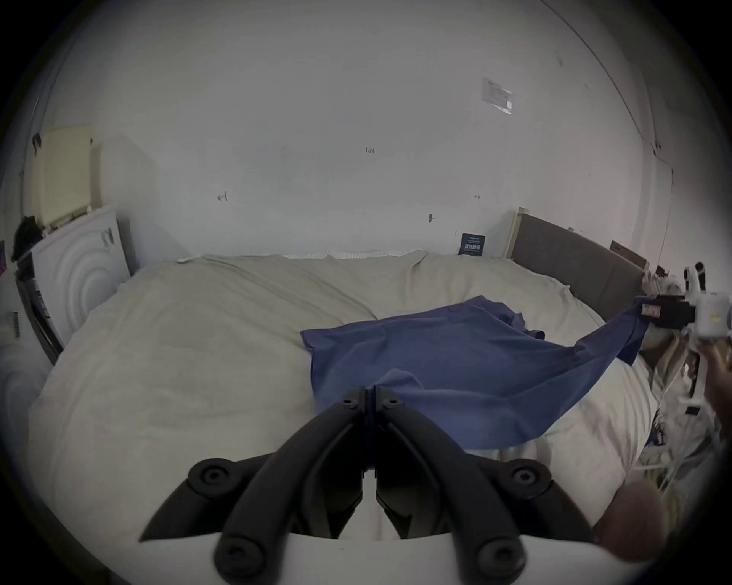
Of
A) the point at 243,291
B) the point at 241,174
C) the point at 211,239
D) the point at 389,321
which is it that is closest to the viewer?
the point at 389,321

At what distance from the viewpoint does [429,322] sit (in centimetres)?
47.6

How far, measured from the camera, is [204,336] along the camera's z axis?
389mm

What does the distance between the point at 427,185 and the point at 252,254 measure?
0.89 meters

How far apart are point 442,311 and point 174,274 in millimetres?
943

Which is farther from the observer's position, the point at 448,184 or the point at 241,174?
the point at 448,184

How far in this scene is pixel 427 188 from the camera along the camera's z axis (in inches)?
37.11

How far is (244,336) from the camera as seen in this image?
1.356 ft

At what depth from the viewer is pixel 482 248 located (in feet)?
3.86

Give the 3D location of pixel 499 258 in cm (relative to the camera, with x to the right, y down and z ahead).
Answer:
(78.7, -20.7, 112.3)

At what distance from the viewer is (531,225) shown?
37.67 inches

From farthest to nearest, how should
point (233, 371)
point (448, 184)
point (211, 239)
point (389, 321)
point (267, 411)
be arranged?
1. point (448, 184)
2. point (211, 239)
3. point (389, 321)
4. point (233, 371)
5. point (267, 411)

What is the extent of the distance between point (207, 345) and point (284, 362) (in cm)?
18.4

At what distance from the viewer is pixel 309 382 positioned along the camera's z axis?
34.1 cm

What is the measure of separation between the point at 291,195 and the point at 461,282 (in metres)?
0.78

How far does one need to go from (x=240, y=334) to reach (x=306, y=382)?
198 millimetres

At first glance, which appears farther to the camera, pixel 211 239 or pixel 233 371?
pixel 211 239

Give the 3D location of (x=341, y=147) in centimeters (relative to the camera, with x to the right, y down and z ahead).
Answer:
(-10.5, -61.0, 77.8)

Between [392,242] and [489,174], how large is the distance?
27.06 inches

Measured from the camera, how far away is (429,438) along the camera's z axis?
61mm

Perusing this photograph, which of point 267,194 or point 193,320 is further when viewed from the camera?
point 267,194

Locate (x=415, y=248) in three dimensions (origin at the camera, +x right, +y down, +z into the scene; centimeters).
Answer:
(25.1, -23.2, 108.4)

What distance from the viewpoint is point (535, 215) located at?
1.14m
